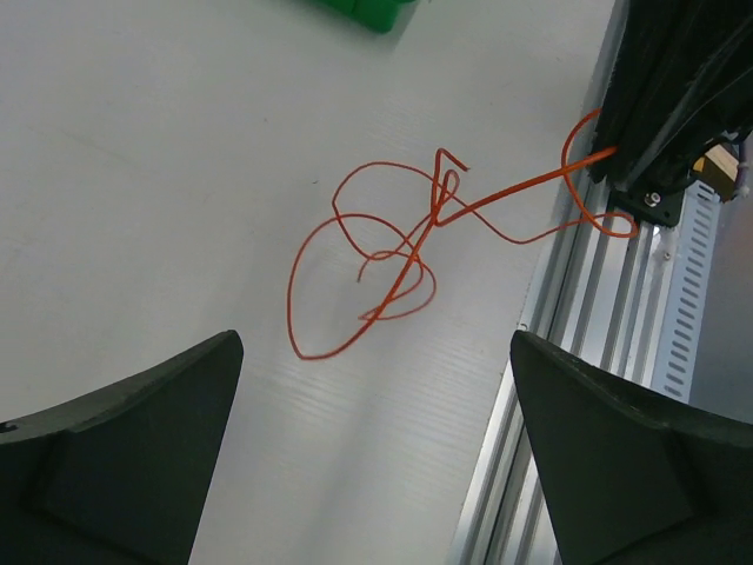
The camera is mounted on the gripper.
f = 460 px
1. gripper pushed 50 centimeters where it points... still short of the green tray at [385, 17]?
no
